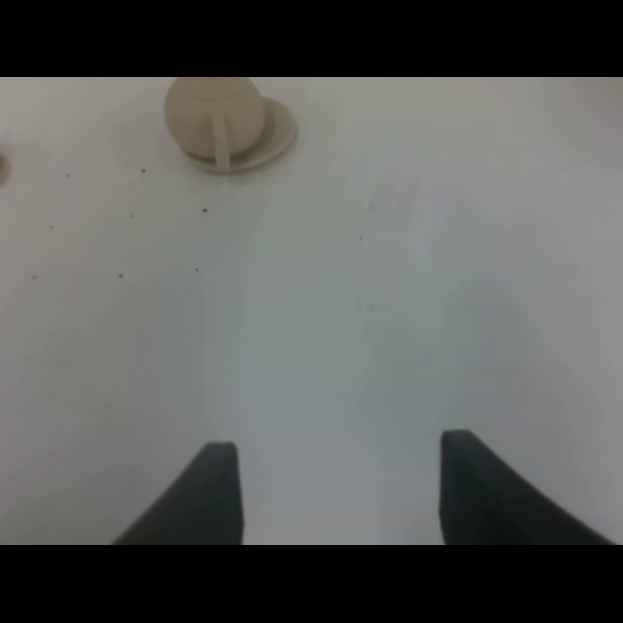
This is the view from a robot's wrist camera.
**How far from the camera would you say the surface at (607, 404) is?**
About 13.8 inches.

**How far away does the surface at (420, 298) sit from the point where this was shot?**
About 15.9 inches.

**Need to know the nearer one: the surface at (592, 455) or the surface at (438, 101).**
The surface at (592, 455).

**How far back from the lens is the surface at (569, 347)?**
About 14.8 inches.

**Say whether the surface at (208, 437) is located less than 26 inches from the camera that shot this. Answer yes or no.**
Yes.

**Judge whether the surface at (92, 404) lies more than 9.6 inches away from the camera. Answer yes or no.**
Yes.

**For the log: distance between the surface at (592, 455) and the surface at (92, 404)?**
About 11.5 inches.

